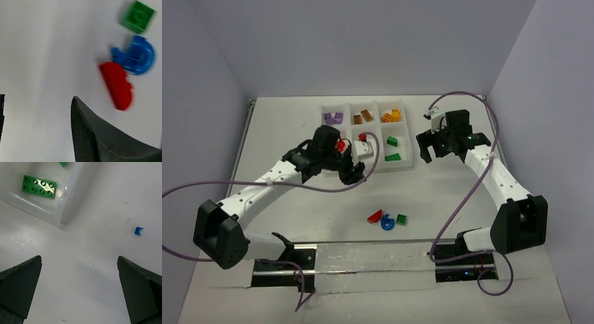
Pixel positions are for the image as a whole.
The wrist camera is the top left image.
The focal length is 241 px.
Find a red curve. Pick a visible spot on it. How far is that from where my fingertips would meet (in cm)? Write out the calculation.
Where the fingertips would meet: pixel (36, 100), depth ≈ 14.9 cm
Red curve: pixel (116, 85), depth ≈ 29.3 cm
Ahead = object depth - fingertip depth = 29.3 - 14.9 = 14.4 cm
Right of the fingertips ≈ 9.2 cm
Down from the fingertips ≈ -0.1 cm
Straight-line distance = √(ahead² + right² + down²) = √(14.4² + 9.2² + (-0.1)²) = 17.1 cm
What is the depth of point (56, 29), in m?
0.32
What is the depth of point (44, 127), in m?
0.31
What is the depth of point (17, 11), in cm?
32.3
